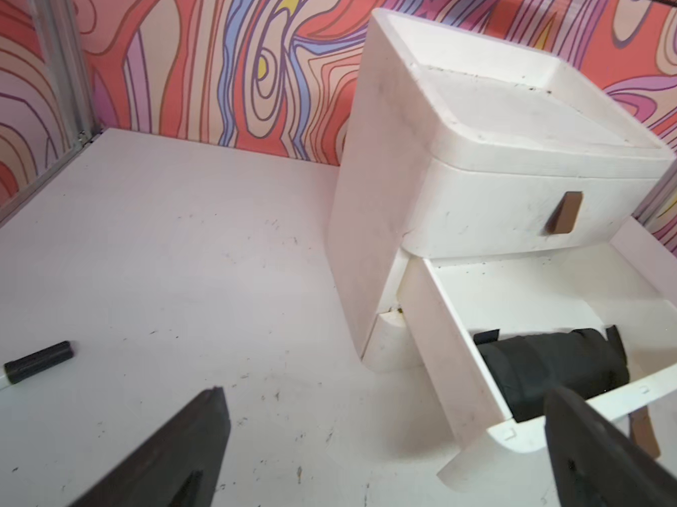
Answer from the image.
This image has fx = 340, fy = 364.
<question>Side offset from my fingertips to the marker? Measure in inches. A rough figure will do.</question>
<answer>left: 11 in</answer>
<question>fingertips to the marker, forward component along the tool axis only? Measure in inches. A rough figure will do.</question>
<answer>5 in</answer>
